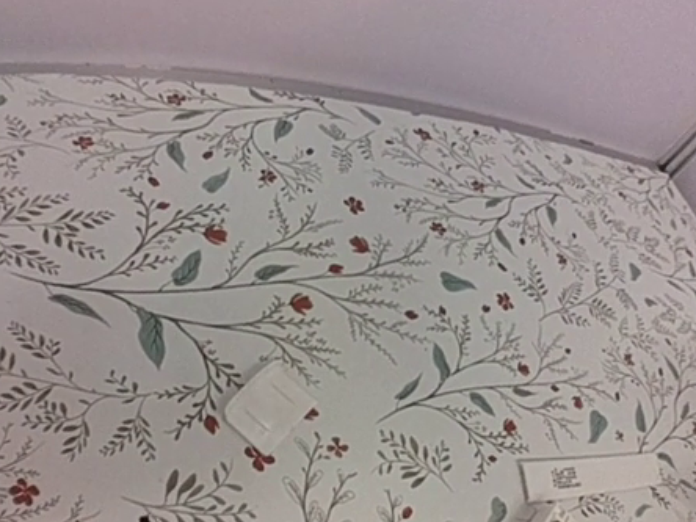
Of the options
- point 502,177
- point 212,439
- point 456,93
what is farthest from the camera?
point 456,93

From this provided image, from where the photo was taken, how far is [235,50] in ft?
1.515

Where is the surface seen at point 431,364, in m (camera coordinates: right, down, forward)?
(0.056, 0.069, 0.352)

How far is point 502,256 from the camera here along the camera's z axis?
1.472ft

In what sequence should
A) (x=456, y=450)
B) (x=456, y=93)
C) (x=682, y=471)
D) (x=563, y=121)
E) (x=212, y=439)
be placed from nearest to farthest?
(x=212, y=439) < (x=456, y=450) < (x=682, y=471) < (x=456, y=93) < (x=563, y=121)

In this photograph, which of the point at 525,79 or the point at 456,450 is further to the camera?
the point at 525,79

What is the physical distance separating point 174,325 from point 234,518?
0.116m

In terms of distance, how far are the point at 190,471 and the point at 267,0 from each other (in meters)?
0.380

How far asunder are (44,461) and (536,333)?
357mm

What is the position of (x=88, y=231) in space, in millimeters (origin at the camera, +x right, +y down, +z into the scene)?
(-166, -21, 316)

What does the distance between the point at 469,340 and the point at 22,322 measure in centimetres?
29.6

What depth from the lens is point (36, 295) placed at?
0.277 m

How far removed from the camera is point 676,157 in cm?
77.7

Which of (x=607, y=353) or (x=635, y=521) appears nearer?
(x=635, y=521)

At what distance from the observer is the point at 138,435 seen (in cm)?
25.5

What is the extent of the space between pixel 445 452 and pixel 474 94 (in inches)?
16.38

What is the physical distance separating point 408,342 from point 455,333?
0.042 meters

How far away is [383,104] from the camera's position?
52.4cm

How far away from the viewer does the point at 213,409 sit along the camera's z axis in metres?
0.279

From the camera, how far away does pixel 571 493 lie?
326 millimetres

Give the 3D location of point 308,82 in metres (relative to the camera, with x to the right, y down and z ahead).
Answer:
(-0.039, -0.173, 0.499)

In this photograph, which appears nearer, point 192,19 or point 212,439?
point 212,439

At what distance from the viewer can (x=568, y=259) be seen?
48.6 cm
